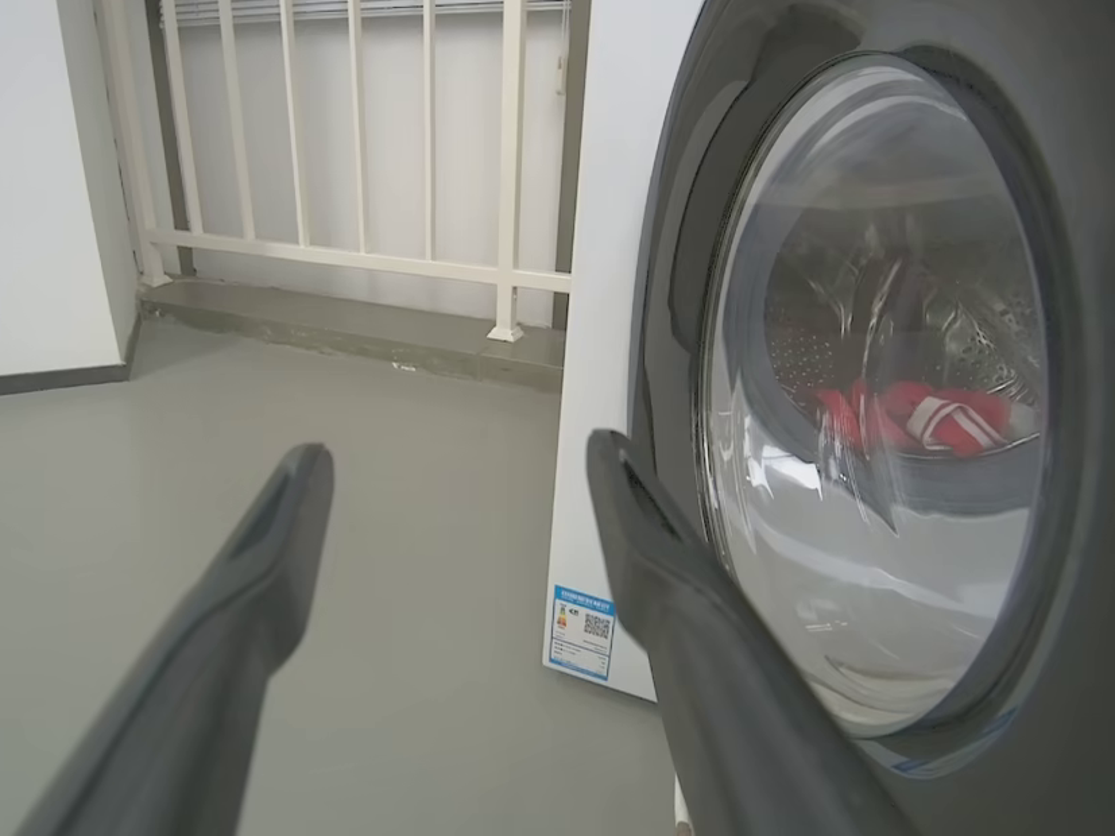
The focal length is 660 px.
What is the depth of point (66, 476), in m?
1.000
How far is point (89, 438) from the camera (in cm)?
111.1
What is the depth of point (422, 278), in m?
1.486
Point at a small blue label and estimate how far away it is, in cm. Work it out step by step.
Position in the image: (580, 635)
Edge pixels: (548, 629), (614, 638)
Apparent size = √((614 − 548)² + (638 − 629)²) = 67 px
True size ≈ 6.5 cm
Depth = focal length × true size ÷ apparent size = 660 × 6.5 ÷ 67 = 64.0 cm
